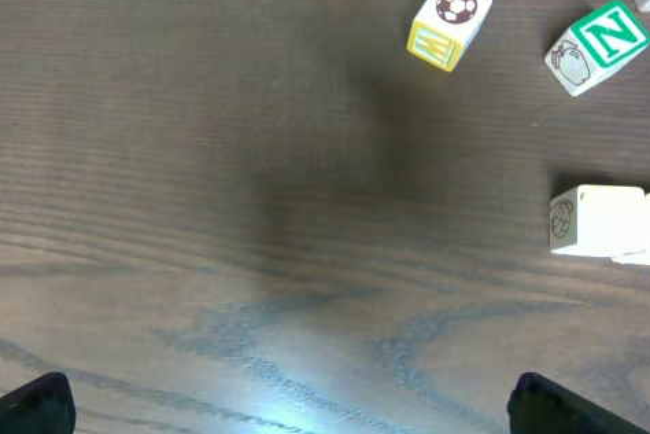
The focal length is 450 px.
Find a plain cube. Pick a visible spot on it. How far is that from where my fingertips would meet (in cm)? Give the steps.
Where the fingertips would meet: pixel (282, 400), depth ≈ 9.5 cm
Plain cube: pixel (595, 213), depth ≈ 20.8 cm
Ahead = object depth - fingertip depth = 20.8 - 9.5 = 11.3 cm
Right of the fingertips ≈ 14.6 cm
Down from the fingertips ≈ -4.7 cm
Straight-line distance = √(ahead² + right² + down²) = √(11.3² + 14.6² + (-4.7)²) = 19.1 cm
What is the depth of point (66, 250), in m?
0.269
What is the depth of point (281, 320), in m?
0.248
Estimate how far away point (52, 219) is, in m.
0.273
